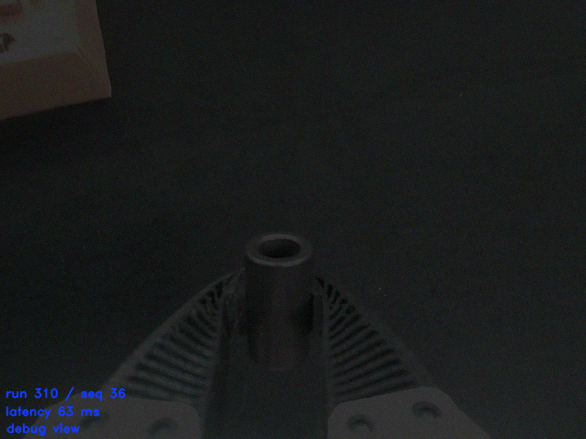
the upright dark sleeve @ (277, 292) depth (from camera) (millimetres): 114
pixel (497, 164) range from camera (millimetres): 228
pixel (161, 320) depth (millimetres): 200
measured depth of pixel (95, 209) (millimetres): 212
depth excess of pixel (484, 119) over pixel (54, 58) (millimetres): 35
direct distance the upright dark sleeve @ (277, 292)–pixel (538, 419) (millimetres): 164
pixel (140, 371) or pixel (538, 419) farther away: pixel (538, 419)
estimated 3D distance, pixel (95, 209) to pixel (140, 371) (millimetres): 149
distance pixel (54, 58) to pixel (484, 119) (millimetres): 227
